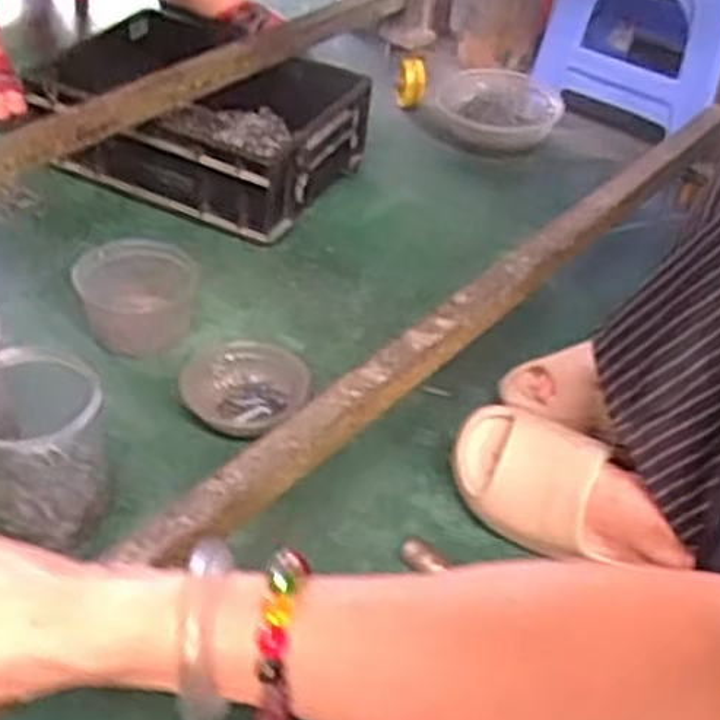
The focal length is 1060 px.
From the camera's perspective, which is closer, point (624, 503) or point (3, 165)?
point (624, 503)

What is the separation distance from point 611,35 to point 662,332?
1.015 metres

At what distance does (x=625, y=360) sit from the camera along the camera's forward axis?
2.605 feet

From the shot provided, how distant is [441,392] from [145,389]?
285 mm

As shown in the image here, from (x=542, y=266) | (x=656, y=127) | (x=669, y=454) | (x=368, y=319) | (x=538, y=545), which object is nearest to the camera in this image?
(x=669, y=454)

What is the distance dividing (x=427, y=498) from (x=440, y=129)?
65.3 cm

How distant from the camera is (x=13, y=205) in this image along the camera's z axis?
1230 mm

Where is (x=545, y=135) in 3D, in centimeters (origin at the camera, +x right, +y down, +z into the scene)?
(25.1, -30.2, 142.6)

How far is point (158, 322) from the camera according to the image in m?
1.052

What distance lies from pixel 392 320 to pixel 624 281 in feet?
1.134

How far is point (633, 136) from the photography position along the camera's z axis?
147.8 centimetres

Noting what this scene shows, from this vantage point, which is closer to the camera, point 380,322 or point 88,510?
point 88,510

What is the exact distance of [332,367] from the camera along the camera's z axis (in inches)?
42.68

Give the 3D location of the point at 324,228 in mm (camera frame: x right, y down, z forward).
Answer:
(-40, -154, 1253)

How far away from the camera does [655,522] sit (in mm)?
809

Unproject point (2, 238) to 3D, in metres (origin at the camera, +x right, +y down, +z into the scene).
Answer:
(-0.387, -0.131, 1.181)

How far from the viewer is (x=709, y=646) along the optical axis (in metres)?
0.323

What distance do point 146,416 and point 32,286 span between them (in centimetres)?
24.6

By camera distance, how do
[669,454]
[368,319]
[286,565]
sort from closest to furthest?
[286,565]
[669,454]
[368,319]

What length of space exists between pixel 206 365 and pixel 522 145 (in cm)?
60.9

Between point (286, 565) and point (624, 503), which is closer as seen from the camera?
point (286, 565)

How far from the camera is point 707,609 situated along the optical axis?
0.329 m

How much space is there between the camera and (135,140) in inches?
46.83
